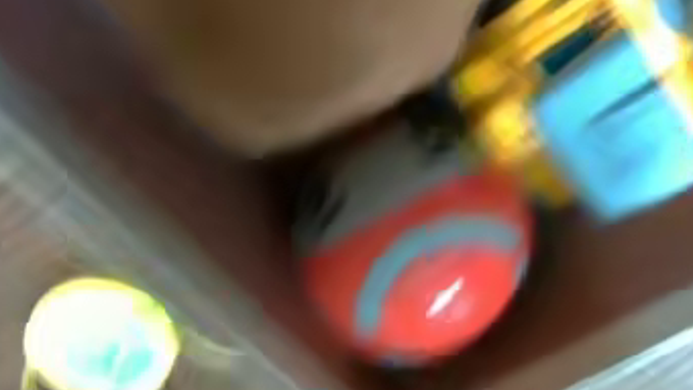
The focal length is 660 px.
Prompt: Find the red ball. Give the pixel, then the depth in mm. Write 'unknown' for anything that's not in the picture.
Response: (414, 274), 142 mm

